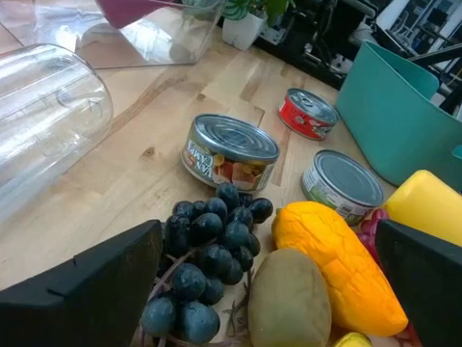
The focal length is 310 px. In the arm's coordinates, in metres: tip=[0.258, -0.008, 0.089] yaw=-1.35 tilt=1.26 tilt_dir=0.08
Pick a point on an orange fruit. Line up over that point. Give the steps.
Orange fruit: pixel (342, 265)
Where the gripper would land: (205, 319)
Gap right in the image ≈ 0.090 m
Gap up in the image ≈ 0.051 m
Image right, in the arm's axes = (cos(yaw), sin(yaw)) = (cos(-1.35), sin(-1.35)) = (0.219, -0.976)
Image up, in the arm's axes = (-sin(yaw), cos(yaw)) = (0.976, 0.219)
Move = gap right × image right + gap up × image up = 0.090 × (0.219, -0.976) + 0.051 × (0.976, 0.219) = (0.069, -0.077) m
Target = tip + move = (0.258, -0.008) + (0.069, -0.077) = (0.327, -0.085) m
Distance to move = √(0.069² + (-0.077)²) = 0.103 m
Lined up to begin with (within 0.02 m)? 0.103 ≥ 0.02, so no
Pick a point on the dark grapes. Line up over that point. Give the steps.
Dark grapes: pixel (207, 255)
Where the gripper would land: (205, 319)
Gap right in the image ≈ -0.002 m
Gap up in the image ≈ 0.036 m
Image right, in the arm's axes = (cos(yaw), sin(yaw)) = (cos(-1.35), sin(-1.35)) = (0.219, -0.976)
Image up, in the arm's axes = (-sin(yaw), cos(yaw)) = (0.976, 0.219)
Move = gap right × image right + gap up × image up = -0.002 × (0.219, -0.976) + 0.036 × (0.976, 0.219) = (0.035, 0.010) m
Target = tip + move = (0.258, -0.008) + (0.035, 0.010) = (0.293, 0.002) m
Distance to move = √(0.035² + 0.010²) = 0.036 m
Lined up to begin with (within 0.02 m)? 0.036 ≥ 0.02, so no
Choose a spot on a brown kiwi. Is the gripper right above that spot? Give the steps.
Brown kiwi: pixel (289, 298)
Where the gripper would land: (205, 319)
Gap right in the image ≈ 0.046 m
Gap up in the image ≈ 0.018 m
Image right, in the arm's axes = (cos(yaw), sin(yaw)) = (cos(-1.35), sin(-1.35)) = (0.219, -0.976)
Image up, in the arm's axes = (-sin(yaw), cos(yaw)) = (0.976, 0.219)
Move = gap right × image right + gap up × image up = 0.046 × (0.219, -0.976) + 0.018 × (0.976, 0.219) = (0.028, -0.041) m
Target = tip + move = (0.258, -0.008) + (0.028, -0.041) = (0.286, -0.049) m
Distance to move = √(0.028² + (-0.041)²) = 0.050 m
Lined up (within 0.02 m)? 0.050 ≥ 0.02, so no
